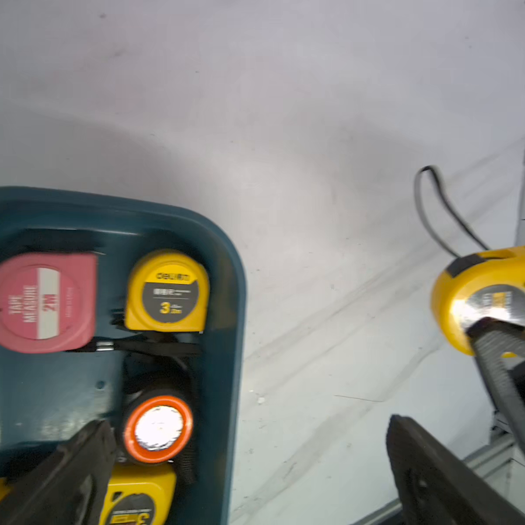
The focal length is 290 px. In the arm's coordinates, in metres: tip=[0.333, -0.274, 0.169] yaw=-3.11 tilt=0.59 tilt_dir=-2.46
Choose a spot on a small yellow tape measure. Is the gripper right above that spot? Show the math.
Small yellow tape measure: pixel (167, 281)
Spot straight below the gripper: (155, 321)
Gap right in the picture ≈ 0.008 m
Gap up in the picture ≈ 0.026 m
Picture right, in the arm's axes = (cos(yaw), sin(yaw)) = (cos(-3.11), sin(-3.11)) = (-1.000, -0.032)
Picture up, in the arm's axes = (-sin(yaw), cos(yaw)) = (0.032, -1.000)
Move = gap right × picture right + gap up × picture up = 0.008 × (-1.000, -0.032) + 0.026 × (0.032, -1.000) = (-0.007, -0.026) m
Target = tip + move = (0.333, -0.274) + (-0.007, -0.026) = (0.326, -0.300) m
Distance to move = √((-0.007)² + (-0.026)²) = 0.027 m
Lined up (within 0.02 m)? 0.027 ≥ 0.02, so no
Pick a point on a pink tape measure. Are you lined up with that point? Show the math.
Pink tape measure: pixel (39, 290)
Spot straight below the gripper: (155, 321)
Gap right in the picture ≈ -0.065 m
Gap up in the picture ≈ 0.026 m
Picture right, in the arm's axes = (cos(yaw), sin(yaw)) = (cos(-3.11), sin(-3.11)) = (-1.000, -0.032)
Picture up, in the arm's axes = (-sin(yaw), cos(yaw)) = (0.032, -1.000)
Move = gap right × picture right + gap up × picture up = -0.065 × (-1.000, -0.032) + 0.026 × (0.032, -1.000) = (0.066, -0.024) m
Target = tip + move = (0.333, -0.274) + (0.066, -0.024) = (0.399, -0.298) m
Distance to move = √(0.066² + (-0.024)²) = 0.070 m
Lined up (within 0.02 m)? 0.070 ≥ 0.02, so no
